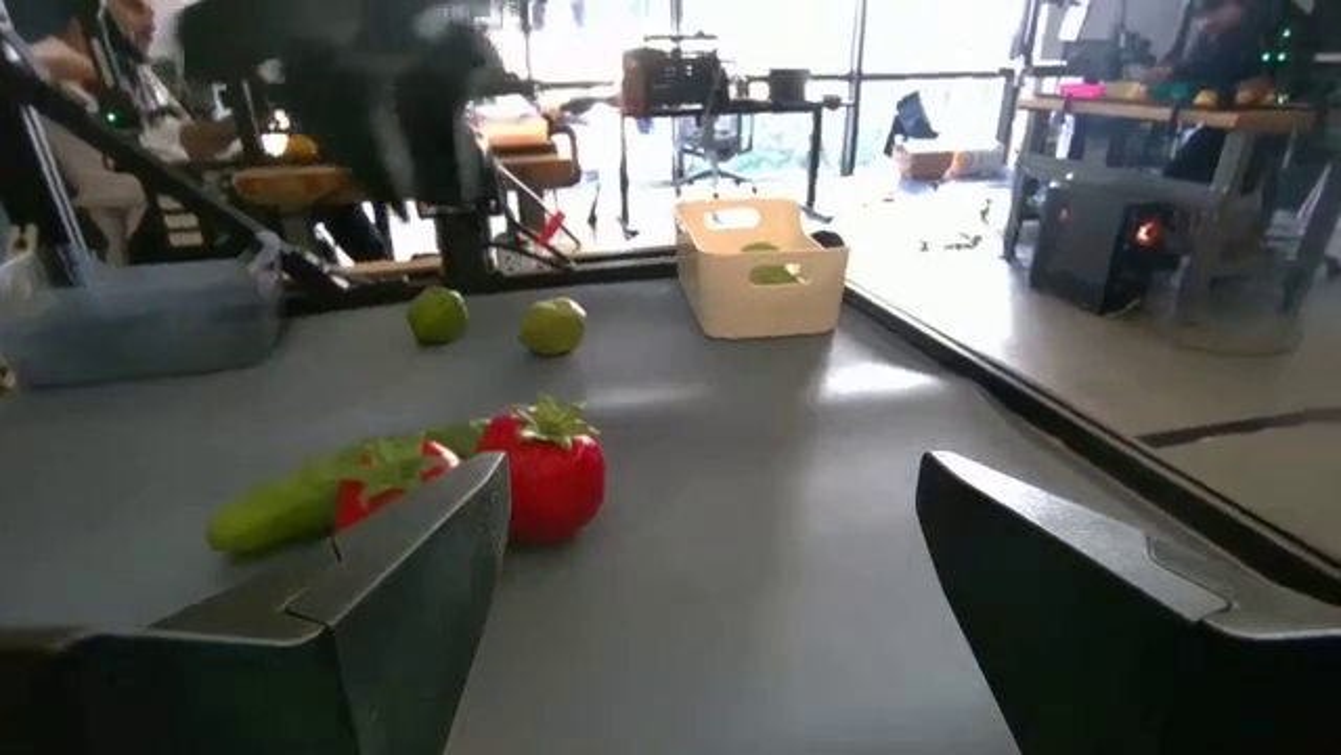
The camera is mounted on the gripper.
Vertically in the image, from the lime at pixel x=556, y=317 to the red strawberry at pixel x=541, y=433: up or down?
1) down
2) up
1) down
When the lime at pixel x=556, y=317 is the comparison point, does the red strawberry at pixel x=541, y=433 sit farther from the camera or closer to it?
1) closer
2) farther
1) closer
Given a 4 inches finger opening, is the lime at pixel x=556, y=317 too wide?
1) No
2) Yes
1) No
